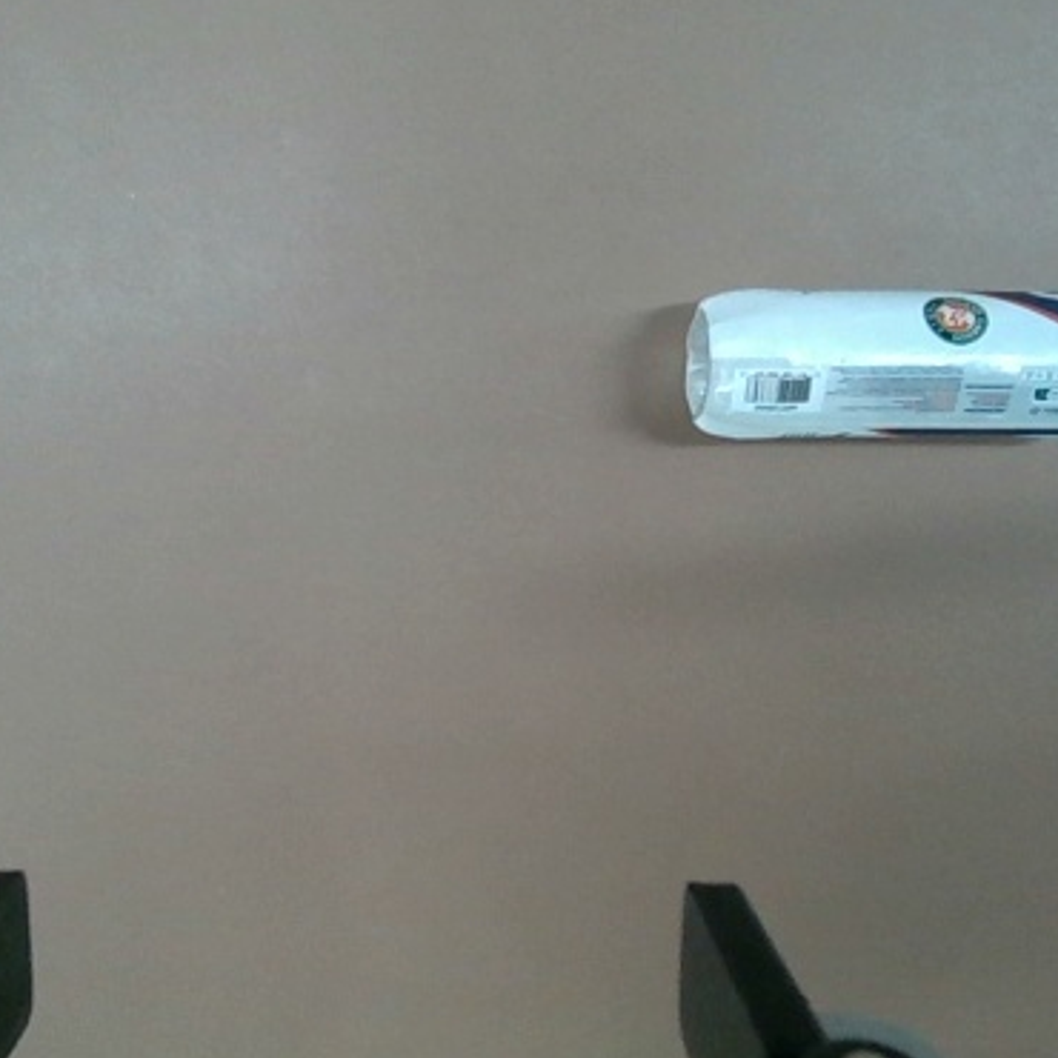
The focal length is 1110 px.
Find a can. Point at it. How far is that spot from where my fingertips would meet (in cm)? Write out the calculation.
Where the fingertips would meet: pixel (357, 945), depth ≈ 16.4 cm
Can: pixel (922, 367), depth ≈ 52.9 cm
Ahead = object depth - fingertip depth = 52.9 - 16.4 = 36.5 cm
Right of the fingertips ≈ 24.8 cm
Down from the fingertips ≈ -13.9 cm
Distance = √(ahead² + right² + down²) = √(36.5² + 24.8² + (-13.9)²) = 46.3 cm
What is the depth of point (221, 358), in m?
0.611
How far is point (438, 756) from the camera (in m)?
0.650
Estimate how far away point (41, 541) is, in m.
0.632
